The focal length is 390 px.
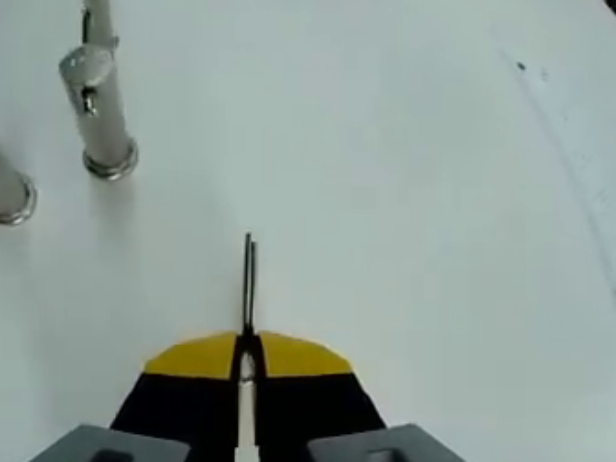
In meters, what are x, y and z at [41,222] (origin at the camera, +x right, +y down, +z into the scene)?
(-0.115, 0.001, 0.141)

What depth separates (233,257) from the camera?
166 mm

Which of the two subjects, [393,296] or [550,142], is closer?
[393,296]

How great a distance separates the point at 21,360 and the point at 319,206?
0.152 m

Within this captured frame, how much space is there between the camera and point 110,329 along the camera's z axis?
0.140 metres

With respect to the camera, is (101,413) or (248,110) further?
(248,110)

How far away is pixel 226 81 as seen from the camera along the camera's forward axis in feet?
0.630

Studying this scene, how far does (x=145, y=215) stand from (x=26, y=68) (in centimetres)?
11.4

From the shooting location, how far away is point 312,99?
0.671 ft

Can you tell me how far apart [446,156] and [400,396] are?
13.6 centimetres

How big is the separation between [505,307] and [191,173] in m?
0.186

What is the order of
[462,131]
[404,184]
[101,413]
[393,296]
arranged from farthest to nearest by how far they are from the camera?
1. [462,131]
2. [404,184]
3. [393,296]
4. [101,413]

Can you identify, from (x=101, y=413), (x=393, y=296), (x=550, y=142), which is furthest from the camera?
(x=550, y=142)

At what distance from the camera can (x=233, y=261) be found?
0.165 m

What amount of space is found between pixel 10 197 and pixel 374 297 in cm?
16.6

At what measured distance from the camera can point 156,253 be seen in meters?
0.156

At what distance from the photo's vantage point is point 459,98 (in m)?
0.244

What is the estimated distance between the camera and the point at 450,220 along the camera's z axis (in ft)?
0.681

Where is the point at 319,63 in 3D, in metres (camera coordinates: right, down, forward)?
(0.010, -0.098, 0.216)

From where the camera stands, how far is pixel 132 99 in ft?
0.565

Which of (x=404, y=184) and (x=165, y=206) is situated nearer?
(x=165, y=206)

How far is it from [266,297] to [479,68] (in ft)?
0.779

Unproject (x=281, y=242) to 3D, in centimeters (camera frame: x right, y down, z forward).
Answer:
(-1.2, 0.5, 17.5)
